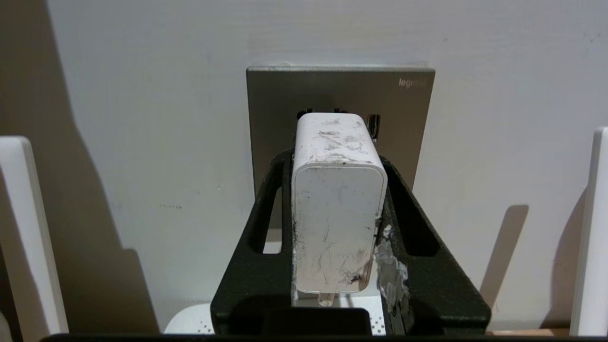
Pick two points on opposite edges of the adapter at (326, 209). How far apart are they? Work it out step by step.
Real size ~ 2.9 cm
Edge pixels: (291, 209), (382, 209)
Size in the image = 382 - 291 = 91 px
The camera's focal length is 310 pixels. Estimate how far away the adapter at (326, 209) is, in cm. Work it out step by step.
Distance from the camera = focal length * real size / size in the image = 310 * 2.9 / 91 = 9.9 cm
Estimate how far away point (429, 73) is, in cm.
14.6
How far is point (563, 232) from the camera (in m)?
0.199
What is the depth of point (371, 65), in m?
0.153
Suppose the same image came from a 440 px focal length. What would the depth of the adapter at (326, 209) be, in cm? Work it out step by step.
Distance from the camera = focal length * real size / size in the image = 440 * 2.9 / 91 = 14.0 cm
